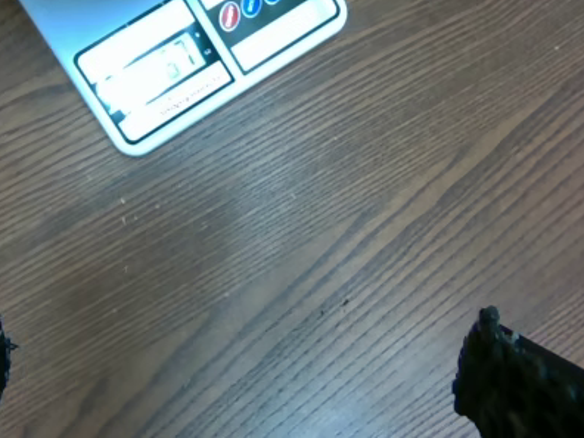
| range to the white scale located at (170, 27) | 257 millimeters. |
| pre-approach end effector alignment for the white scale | Left 38 millimeters, then up 30 millimeters. |
